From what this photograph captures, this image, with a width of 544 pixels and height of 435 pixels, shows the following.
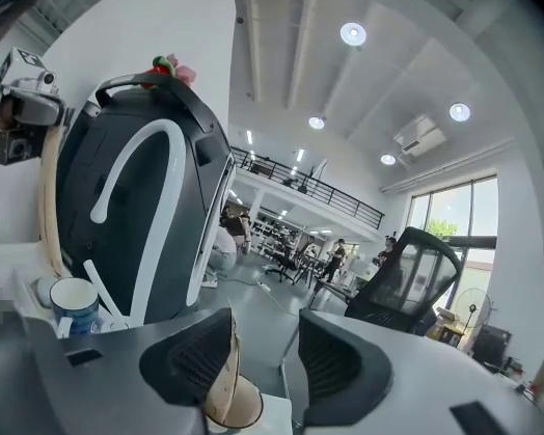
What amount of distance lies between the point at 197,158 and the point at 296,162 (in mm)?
6520

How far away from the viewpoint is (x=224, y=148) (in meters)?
0.550

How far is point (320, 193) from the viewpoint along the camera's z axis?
6416mm

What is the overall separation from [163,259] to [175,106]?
1.458 ft

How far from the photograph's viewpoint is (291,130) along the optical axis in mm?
6243

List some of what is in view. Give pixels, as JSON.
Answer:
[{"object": "tan toothbrush", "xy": [224, 369]}, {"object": "tan cup", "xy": [233, 412]}]

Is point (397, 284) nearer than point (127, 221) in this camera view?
No

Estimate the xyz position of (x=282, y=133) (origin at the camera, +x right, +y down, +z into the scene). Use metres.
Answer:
(0.481, -3.534, 6.273)

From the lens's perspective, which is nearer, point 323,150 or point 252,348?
point 252,348

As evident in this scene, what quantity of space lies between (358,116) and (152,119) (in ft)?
22.371

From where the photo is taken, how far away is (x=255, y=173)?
6356 mm

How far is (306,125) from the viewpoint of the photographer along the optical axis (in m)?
6.190

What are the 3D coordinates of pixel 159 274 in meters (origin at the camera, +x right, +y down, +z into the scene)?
(-0.350, 0.172, 0.398)

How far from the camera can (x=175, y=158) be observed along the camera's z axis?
0.457ft

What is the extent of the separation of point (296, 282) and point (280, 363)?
279.1 centimetres

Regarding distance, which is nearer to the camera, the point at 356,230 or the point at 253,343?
the point at 253,343

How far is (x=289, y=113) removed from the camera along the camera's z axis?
614.6 centimetres

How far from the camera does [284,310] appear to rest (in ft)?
5.736
